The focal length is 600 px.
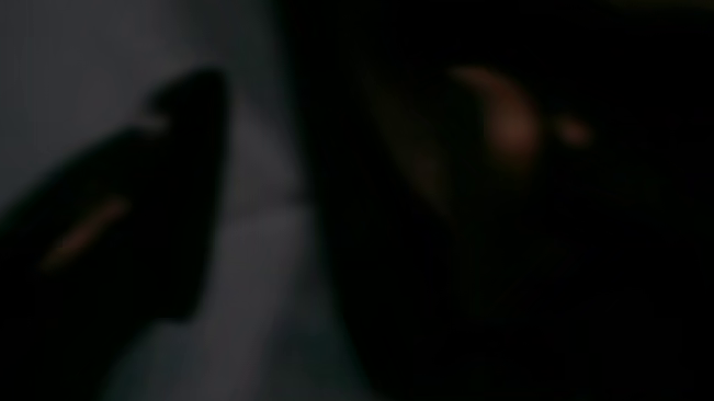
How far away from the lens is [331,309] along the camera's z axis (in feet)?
0.559

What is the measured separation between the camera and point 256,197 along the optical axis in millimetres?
163

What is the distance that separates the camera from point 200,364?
0.539 feet

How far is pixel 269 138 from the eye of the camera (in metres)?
0.162

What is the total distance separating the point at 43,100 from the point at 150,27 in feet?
0.107

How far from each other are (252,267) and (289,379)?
3.3 cm

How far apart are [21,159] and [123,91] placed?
0.030 m

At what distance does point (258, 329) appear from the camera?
167 millimetres

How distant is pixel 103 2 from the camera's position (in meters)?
0.151

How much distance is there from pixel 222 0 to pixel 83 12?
3.5cm

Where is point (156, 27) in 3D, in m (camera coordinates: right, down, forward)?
(-0.053, -0.046, 0.154)

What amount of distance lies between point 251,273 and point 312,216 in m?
0.023

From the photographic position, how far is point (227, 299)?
0.164 meters

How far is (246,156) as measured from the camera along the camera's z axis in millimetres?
162

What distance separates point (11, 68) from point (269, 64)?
0.212ft

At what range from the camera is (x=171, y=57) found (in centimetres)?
15.5

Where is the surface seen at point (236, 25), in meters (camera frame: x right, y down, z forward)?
(-0.033, -0.047, 0.158)

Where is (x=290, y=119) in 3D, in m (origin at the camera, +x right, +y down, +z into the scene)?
(-0.018, -0.022, 0.163)
